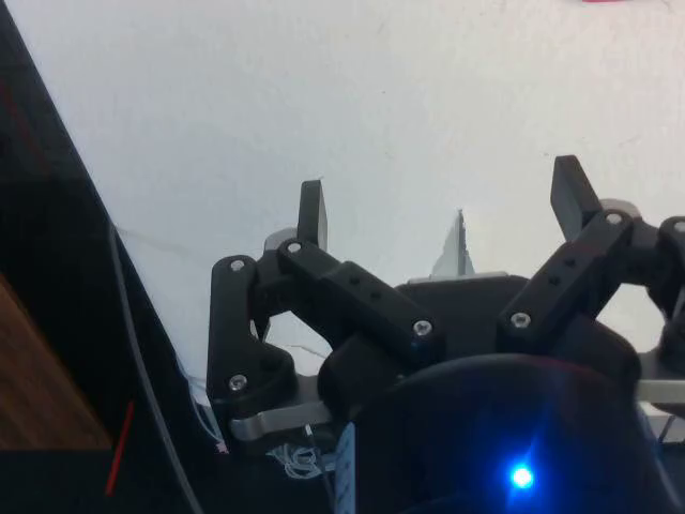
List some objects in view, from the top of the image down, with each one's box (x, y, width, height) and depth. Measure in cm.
- red strip: [0, 78, 50, 98]; 142.1 cm
- brown wooden board: [0, 276, 111, 174]; 117.1 cm
- red strip: [105, 400, 29, 97]; 126.8 cm

